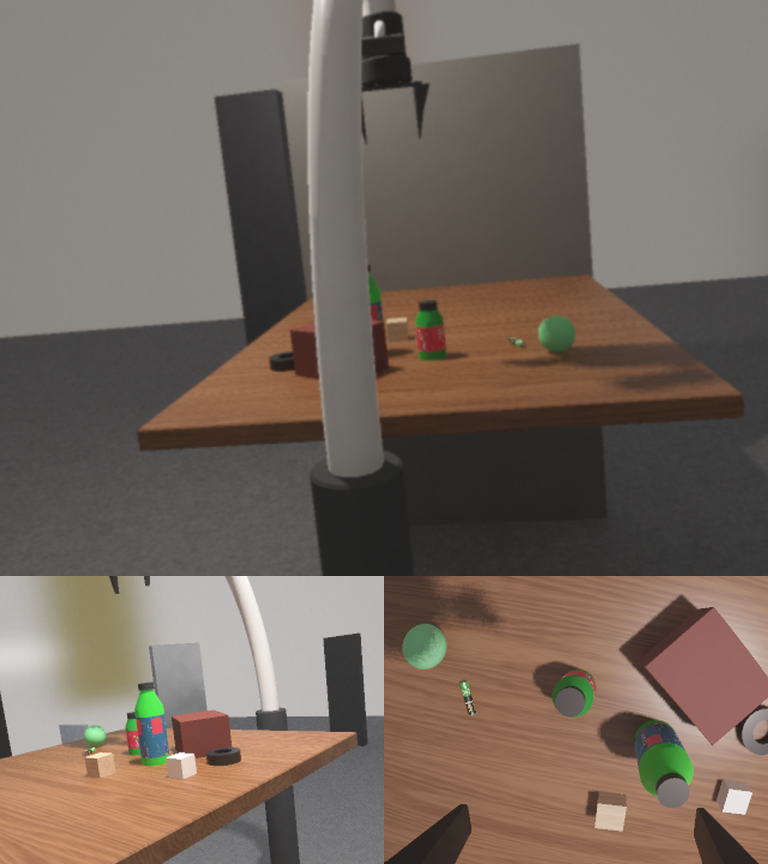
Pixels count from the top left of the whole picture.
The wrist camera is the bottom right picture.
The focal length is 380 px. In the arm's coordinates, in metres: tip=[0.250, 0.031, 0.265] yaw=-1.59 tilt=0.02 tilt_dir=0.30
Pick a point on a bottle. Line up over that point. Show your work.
Bottle: at (574, 693)
Going straight down, the gripper lands at: (603, 677)
Error right in the image ~ -0.027 m
Error up in the image ~ -0.004 m
Image right, in the arm's axes = (cos(yaw), sin(yaw)) = (cos(-1.59), sin(-1.59)) = (-0.019, -1.000)
Image up, in the arm's axes = (-sin(yaw), cos(yaw)) = (1.000, -0.019)
Move = error right * image right + error up * image up = -0.027 * (-0.019, -1.000) + (-0.004) * (1.000, -0.019) = (-0.003, 0.027) m
New position = tip + move = (0.250, 0.031) + (-0.003, 0.027) = (0.247, 0.058) m
Distance to move = sqrt((-0.003)**2 + 0.027**2) = 0.027 m
Lined up before moving (within 0.02 m)? 0.027 >= 0.02, so no
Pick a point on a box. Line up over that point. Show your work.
Box: at (708, 673)
Going straight down, the gripper lands at: (603, 677)
Error right in the image ~ 0.112 m
Error up in the image ~ 0.016 m
Image right, in the arm's axes = (cos(yaw), sin(yaw)) = (cos(-1.59), sin(-1.59)) = (-0.019, -1.000)
Image up, in the arm's axes = (-sin(yaw), cos(yaw)) = (1.000, -0.019)
Move = error right * image right + error up * image up = 0.112 * (-0.019, -1.000) + 0.016 * (1.000, -0.019) = (0.014, -0.112) m
New position = tip + move = (0.250, 0.031) + (0.014, -0.112) = (0.264, -0.081) m
Distance to move = sqrt(0.014**2 + (-0.112)**2) = 0.113 m
Lined up before moving (within 0.02 m)? 0.113 >= 0.02, so no
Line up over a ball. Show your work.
Ball: at (425, 646)
Going straight down, the gripper lands at: (603, 677)
Error right in the image ~ -0.207 m
Error up in the image ~ 0.047 m
Image right, in the arm's axes = (cos(yaw), sin(yaw)) = (cos(-1.59), sin(-1.59)) = (-0.019, -1.000)
Image up, in the arm's axes = (-sin(yaw), cos(yaw)) = (1.000, -0.019)
Move = error right * image right + error up * image up = -0.207 * (-0.019, -1.000) + 0.047 * (1.000, -0.019) = (0.051, 0.206) m
New position = tip + move = (0.250, 0.031) + (0.051, 0.206) = (0.301, 0.237) m
Distance to move = sqrt(0.051**2 + 0.206**2) = 0.212 m
Lined up before moving (within 0.02 m)? 0.212 >= 0.02, so no
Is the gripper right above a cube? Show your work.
Cube: at (610, 810)
Going straight down, the gripper lands at: (603, 677)
Error right in the image ~ 0.009 m
Error up in the image ~ -0.164 m
Image right, in the arm's axes = (cos(yaw), sin(yaw)) = (cos(-1.59), sin(-1.59)) = (-0.019, -1.000)
Image up, in the arm's axes = (-sin(yaw), cos(yaw)) = (1.000, -0.019)
Move = error right * image right + error up * image up = 0.009 * (-0.019, -1.000) + (-0.164) * (1.000, -0.019) = (-0.164, -0.006) m
New position = tip + move = (0.250, 0.031) + (-0.164, -0.006) = (0.086, 0.025) m
Distance to move = sqrt((-0.164)**2 + (-0.006)**2) = 0.164 m
Lined up (within 0.02 m)? 0.164 >= 0.02, so no
